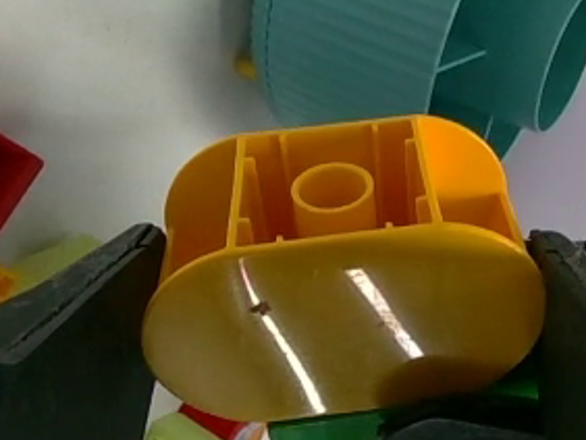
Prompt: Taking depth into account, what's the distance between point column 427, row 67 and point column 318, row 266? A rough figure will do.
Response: 16 cm

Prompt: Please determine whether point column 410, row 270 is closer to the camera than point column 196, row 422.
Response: Yes

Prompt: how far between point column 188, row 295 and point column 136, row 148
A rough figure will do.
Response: 20 cm

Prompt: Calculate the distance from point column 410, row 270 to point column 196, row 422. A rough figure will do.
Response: 32 cm

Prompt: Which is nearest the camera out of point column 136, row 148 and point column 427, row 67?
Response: Point column 427, row 67

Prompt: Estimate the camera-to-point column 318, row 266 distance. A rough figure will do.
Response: 12 cm

